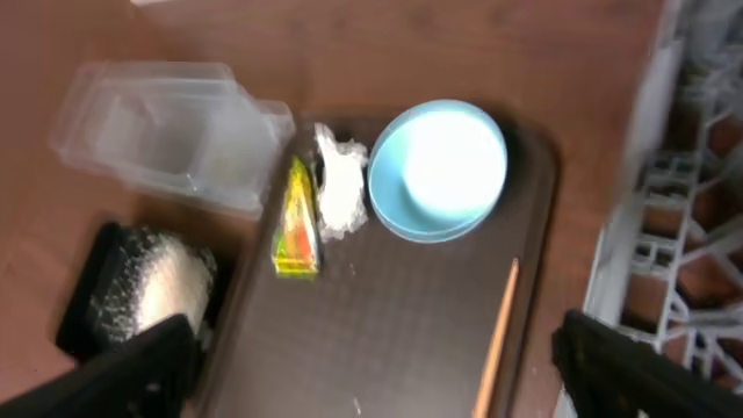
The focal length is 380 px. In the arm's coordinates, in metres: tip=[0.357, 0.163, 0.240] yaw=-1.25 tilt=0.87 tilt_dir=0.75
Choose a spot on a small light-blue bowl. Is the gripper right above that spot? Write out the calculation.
Small light-blue bowl: at (439, 156)
Spot straight below the gripper: (504, 343)
Offset right in the picture: about -0.039 m
Offset up in the picture: about 0.167 m
Picture right, in the arm's axes = (cos(yaw), sin(yaw)) = (cos(-1.25), sin(-1.25)) = (0.315, -0.949)
Picture up, in the arm's axes = (-sin(yaw), cos(yaw)) = (0.949, 0.315)
Move = offset right * picture right + offset up * picture up = -0.039 * (0.315, -0.949) + 0.167 * (0.949, 0.315) = (0.146, 0.090) m
Target = tip + move = (0.357, 0.163) + (0.146, 0.090) = (0.503, 0.253) m
Length of the move = sqrt(0.146^2 + 0.090^2) = 0.172 m
Lined up (within 0.02 m)? 0.172 >= 0.02, so no
